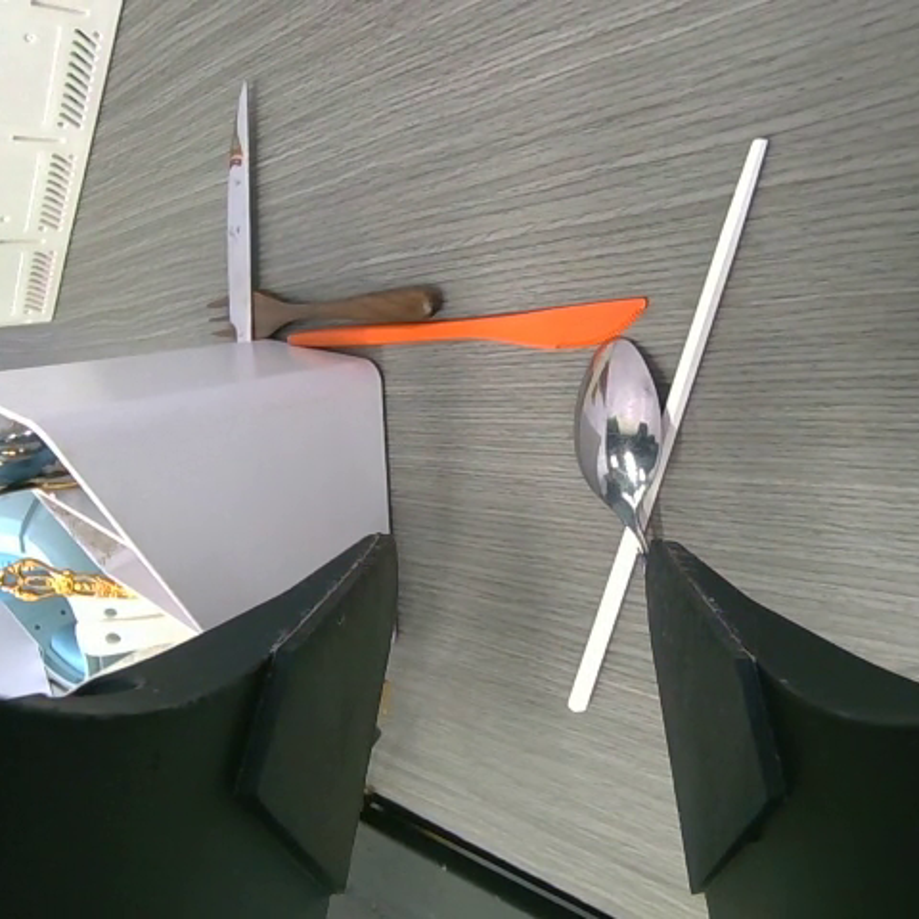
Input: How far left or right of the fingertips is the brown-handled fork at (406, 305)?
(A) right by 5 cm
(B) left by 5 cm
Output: B
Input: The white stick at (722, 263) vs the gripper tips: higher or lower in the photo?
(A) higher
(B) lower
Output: A
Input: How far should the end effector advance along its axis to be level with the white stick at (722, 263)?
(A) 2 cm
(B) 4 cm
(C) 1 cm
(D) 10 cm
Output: D
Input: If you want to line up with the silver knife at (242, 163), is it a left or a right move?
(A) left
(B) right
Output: A
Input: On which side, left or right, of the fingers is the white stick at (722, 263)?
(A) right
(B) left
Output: A
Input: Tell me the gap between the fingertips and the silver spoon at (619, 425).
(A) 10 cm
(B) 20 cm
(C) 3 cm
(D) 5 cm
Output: A
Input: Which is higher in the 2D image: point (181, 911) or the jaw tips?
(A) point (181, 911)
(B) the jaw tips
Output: B
